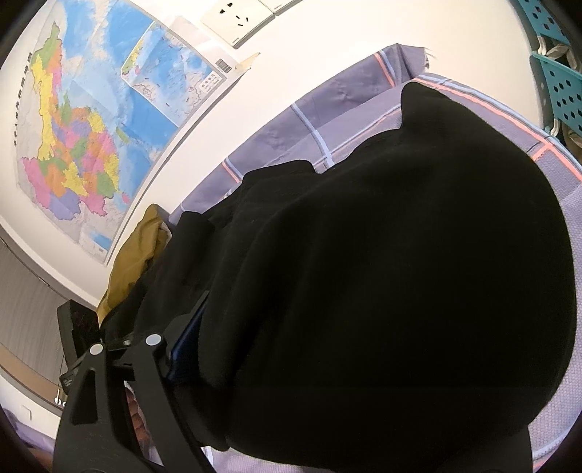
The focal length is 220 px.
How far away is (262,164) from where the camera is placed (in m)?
0.365

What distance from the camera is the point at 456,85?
0.139 metres

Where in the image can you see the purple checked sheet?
(284, 145)

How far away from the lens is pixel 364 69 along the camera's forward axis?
24.9cm

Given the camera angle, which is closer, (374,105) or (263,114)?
(374,105)

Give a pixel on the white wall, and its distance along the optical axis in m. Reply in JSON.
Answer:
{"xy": [309, 54], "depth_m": 0.245}

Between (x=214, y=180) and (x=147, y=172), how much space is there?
163 mm

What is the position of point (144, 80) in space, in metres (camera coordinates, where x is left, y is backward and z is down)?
(0.247, -0.247, -0.263)

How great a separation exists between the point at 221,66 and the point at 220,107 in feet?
0.237

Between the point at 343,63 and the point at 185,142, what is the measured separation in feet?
0.980

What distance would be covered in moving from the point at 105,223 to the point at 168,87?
18.83 inches

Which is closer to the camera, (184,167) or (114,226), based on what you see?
(184,167)

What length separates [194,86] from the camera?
275 mm

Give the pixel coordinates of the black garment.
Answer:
(400, 272)

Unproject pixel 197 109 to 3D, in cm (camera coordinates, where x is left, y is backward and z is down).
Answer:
(15.5, -30.6, -21.0)

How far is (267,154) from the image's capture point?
0.355m

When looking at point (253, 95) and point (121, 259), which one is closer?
point (253, 95)

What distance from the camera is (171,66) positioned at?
0.786 ft

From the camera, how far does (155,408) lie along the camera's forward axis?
4.2 centimetres

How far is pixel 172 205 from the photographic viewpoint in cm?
46.2
